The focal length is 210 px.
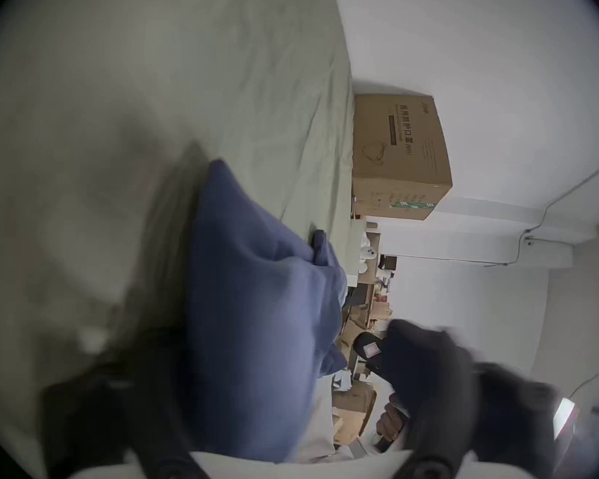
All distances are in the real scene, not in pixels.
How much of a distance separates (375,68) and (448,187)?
0.723 m

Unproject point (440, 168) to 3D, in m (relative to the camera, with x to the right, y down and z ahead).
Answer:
(0.671, -0.331, 0.809)

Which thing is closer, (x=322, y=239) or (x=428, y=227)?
(x=322, y=239)

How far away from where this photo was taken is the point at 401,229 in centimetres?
305.1

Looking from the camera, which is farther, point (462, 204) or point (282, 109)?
point (462, 204)

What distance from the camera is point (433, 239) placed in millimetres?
2873

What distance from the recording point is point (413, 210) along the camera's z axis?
1.125 metres

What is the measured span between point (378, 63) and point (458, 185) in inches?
62.16

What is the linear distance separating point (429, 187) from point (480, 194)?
1647 mm

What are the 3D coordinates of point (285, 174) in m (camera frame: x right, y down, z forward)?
(-0.011, -0.054, 0.169)

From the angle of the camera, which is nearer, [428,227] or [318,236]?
[318,236]

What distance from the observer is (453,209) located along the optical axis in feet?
7.180

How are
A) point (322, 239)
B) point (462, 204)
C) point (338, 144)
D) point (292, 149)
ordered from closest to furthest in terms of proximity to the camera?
1. point (292, 149)
2. point (322, 239)
3. point (338, 144)
4. point (462, 204)

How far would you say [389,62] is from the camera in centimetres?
74.1

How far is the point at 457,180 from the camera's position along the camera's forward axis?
63.87 inches

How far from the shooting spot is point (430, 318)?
2613 mm

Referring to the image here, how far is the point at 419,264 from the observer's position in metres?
2.855

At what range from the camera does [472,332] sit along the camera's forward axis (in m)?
2.365

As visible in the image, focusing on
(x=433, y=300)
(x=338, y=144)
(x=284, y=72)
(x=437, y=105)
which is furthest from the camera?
(x=433, y=300)

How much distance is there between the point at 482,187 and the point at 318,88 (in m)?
2.307

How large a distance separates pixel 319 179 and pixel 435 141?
960 mm

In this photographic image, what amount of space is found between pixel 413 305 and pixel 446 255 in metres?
0.948

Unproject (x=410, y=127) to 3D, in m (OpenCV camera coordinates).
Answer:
(0.580, -0.577, 0.888)
